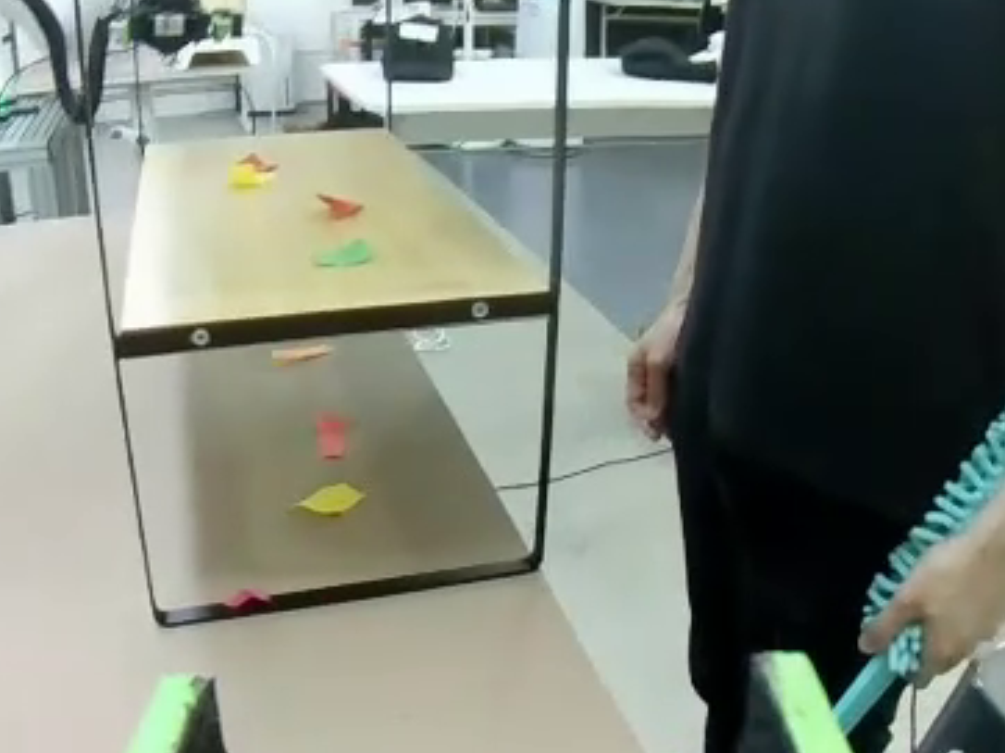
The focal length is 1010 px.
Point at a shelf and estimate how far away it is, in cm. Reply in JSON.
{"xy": [331, 290], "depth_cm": 44.8}
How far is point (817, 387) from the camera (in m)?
0.627
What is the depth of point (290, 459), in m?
0.638
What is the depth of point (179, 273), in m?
0.495
